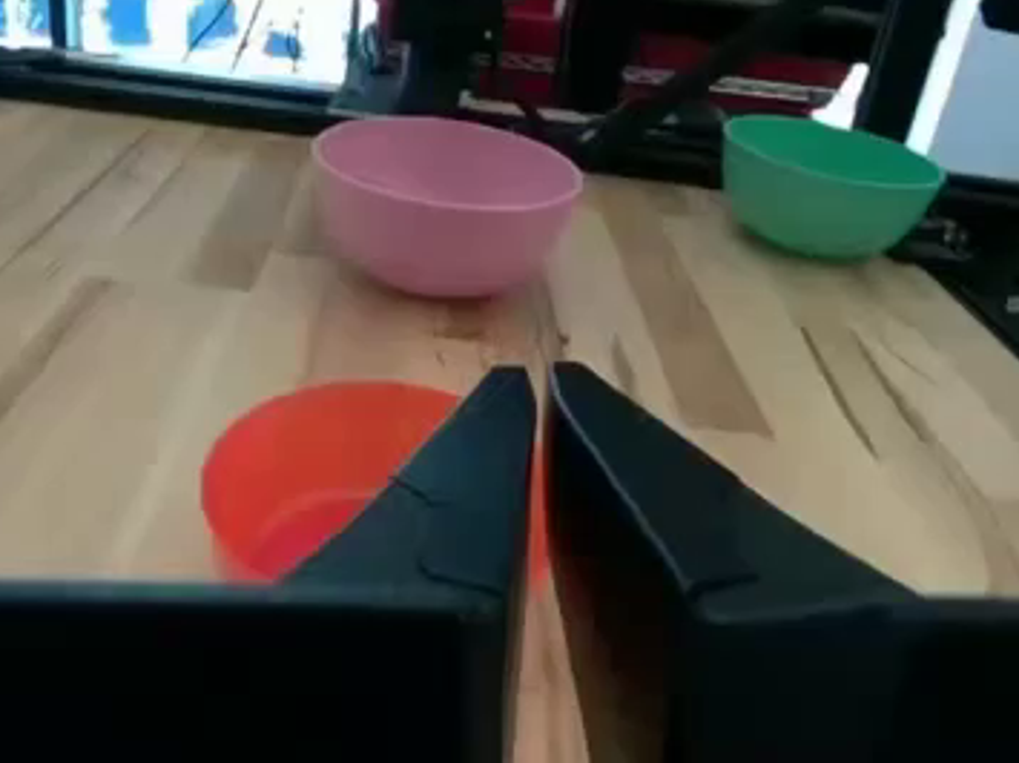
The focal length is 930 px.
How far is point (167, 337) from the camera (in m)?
0.448
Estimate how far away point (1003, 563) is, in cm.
37.6
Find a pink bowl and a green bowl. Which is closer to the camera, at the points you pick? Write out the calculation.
Pink bowl: at (475, 230), depth: about 48.0 cm
Green bowl: at (830, 190), depth: about 62.4 cm
Comparison: 48.0 < 62.4
Closer: pink bowl
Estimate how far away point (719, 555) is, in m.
0.062
